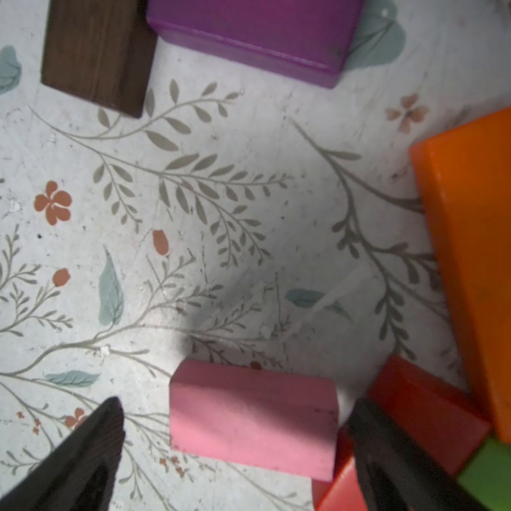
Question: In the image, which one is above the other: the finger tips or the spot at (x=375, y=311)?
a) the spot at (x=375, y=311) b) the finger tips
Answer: a) the spot at (x=375, y=311)

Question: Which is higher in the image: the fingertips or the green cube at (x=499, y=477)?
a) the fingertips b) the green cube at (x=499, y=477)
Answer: a) the fingertips

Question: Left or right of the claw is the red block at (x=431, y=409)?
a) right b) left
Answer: a) right

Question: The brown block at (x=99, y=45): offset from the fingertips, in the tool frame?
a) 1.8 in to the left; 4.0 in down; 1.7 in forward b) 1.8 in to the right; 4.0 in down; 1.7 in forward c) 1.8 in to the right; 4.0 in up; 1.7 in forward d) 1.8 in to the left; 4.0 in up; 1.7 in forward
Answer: d) 1.8 in to the left; 4.0 in up; 1.7 in forward

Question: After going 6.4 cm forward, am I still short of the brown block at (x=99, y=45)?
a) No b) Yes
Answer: a) No

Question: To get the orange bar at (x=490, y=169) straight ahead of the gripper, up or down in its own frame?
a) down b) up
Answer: b) up

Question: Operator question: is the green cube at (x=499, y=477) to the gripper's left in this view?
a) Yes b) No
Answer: b) No

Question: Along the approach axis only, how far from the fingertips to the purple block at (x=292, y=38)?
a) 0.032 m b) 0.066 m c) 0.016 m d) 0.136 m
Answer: a) 0.032 m

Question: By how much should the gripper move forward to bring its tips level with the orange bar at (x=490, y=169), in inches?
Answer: 0.6 in

